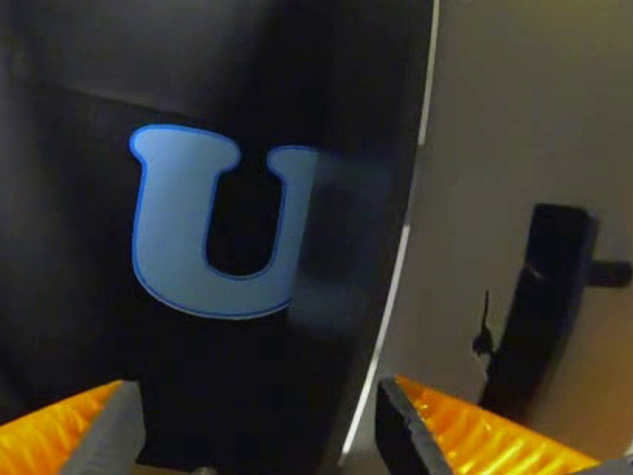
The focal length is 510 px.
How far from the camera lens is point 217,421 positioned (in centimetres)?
72.2

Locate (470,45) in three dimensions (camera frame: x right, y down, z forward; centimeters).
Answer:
(10.9, -14.3, 30.3)

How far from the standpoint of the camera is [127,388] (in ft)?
0.470

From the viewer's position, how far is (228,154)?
0.656m

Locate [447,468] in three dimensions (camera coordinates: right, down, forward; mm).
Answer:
(33, 65, 106)

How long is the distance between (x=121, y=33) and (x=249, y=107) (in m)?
0.220

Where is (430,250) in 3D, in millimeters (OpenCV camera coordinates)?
(80, 12, 344)

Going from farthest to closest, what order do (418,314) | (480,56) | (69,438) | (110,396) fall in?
1. (418,314)
2. (480,56)
3. (110,396)
4. (69,438)

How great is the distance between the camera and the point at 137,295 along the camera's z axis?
0.662 meters

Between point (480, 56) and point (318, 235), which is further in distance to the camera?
point (318, 235)

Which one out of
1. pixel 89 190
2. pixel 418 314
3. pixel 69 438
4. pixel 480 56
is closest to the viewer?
pixel 69 438

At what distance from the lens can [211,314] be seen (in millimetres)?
685

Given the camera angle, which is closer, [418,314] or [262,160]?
[418,314]

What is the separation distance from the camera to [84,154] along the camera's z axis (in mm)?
609

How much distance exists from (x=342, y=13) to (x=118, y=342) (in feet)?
2.001

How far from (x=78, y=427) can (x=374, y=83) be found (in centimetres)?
40.3

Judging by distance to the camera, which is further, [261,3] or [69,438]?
[261,3]

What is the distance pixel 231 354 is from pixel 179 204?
262mm

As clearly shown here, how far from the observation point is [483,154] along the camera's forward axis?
0.287 metres

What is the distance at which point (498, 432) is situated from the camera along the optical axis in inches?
4.75

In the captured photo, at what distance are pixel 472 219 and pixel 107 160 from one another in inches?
20.06

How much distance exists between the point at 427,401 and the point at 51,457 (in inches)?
4.15

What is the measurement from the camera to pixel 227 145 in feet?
2.145
